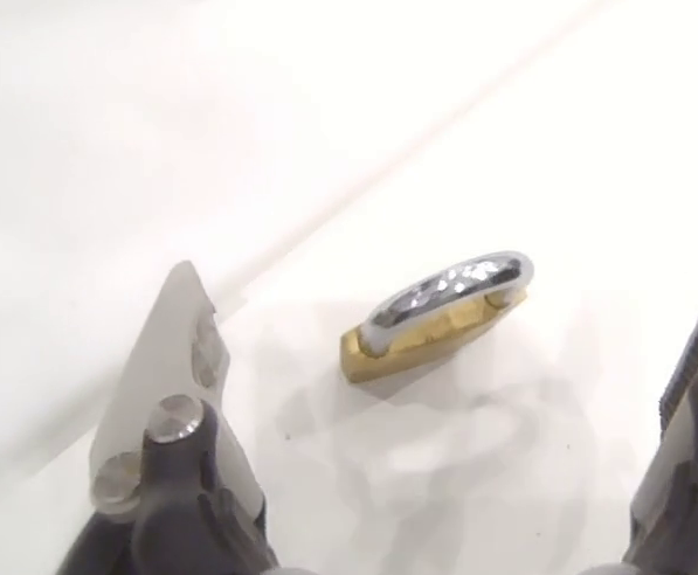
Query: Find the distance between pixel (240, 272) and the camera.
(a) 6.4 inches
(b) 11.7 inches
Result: a
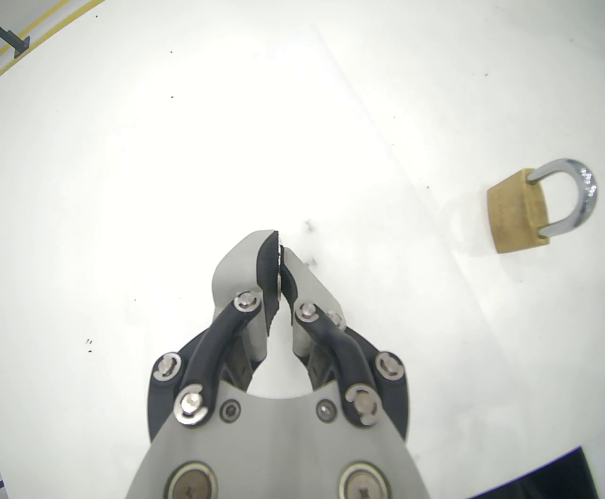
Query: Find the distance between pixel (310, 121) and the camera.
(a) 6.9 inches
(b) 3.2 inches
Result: a
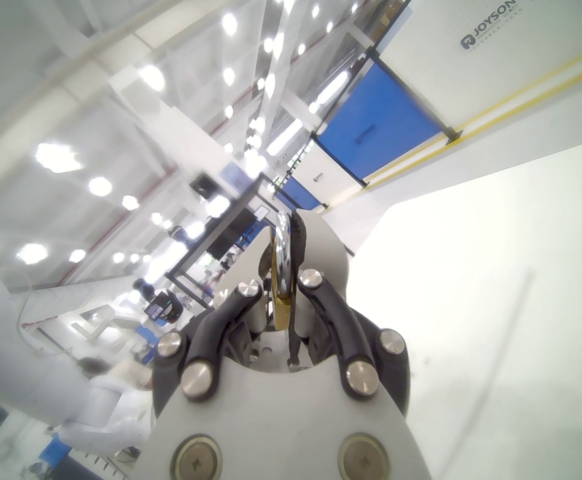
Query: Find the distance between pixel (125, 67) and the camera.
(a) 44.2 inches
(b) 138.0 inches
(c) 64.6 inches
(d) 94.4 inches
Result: d
